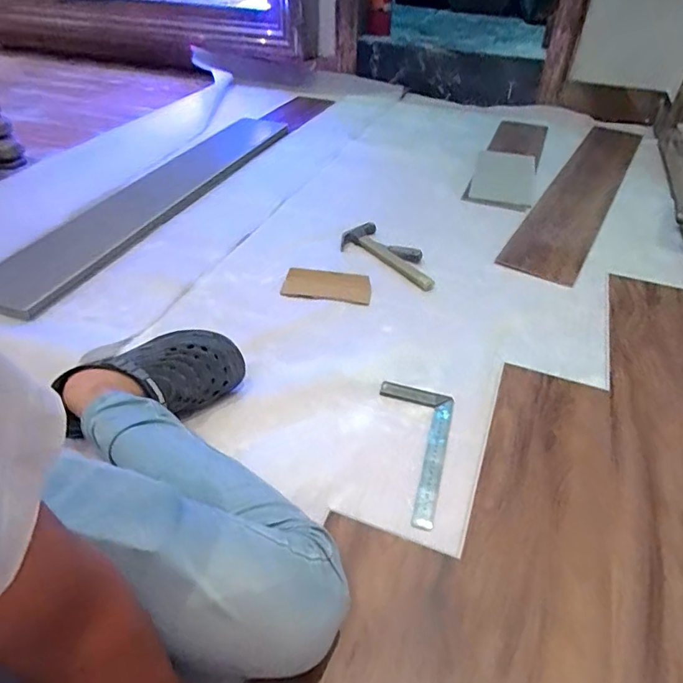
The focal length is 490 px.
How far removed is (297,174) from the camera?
56.72 inches

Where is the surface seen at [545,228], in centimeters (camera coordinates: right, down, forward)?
(50.2, -27.7, 121.3)

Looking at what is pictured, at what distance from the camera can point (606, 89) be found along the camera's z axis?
1.707 metres

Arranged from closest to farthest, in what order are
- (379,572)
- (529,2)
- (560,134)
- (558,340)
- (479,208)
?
(379,572) < (558,340) < (479,208) < (560,134) < (529,2)

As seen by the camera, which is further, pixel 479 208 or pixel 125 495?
pixel 479 208

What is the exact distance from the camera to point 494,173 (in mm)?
1448

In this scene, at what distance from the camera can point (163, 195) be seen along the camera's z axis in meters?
1.399

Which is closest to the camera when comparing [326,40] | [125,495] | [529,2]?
[125,495]

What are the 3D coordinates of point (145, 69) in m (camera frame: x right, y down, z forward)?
(-0.912, -1.265, 2.301)

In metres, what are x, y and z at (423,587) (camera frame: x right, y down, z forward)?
(0.101, 0.303, 0.608)

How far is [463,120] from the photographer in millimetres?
1762

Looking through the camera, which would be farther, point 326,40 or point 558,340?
point 326,40

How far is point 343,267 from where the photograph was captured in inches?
43.27

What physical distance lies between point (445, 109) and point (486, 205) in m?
0.709

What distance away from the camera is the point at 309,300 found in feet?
3.418

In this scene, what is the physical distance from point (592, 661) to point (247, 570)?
40.1 cm

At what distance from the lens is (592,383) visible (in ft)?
2.812

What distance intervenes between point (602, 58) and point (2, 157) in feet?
6.146

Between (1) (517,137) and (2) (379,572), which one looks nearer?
(2) (379,572)

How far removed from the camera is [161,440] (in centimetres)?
61.1

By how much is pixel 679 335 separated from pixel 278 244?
0.849 m

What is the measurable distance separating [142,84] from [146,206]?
3.701 ft

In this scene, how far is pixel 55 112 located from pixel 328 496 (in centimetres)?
200.8
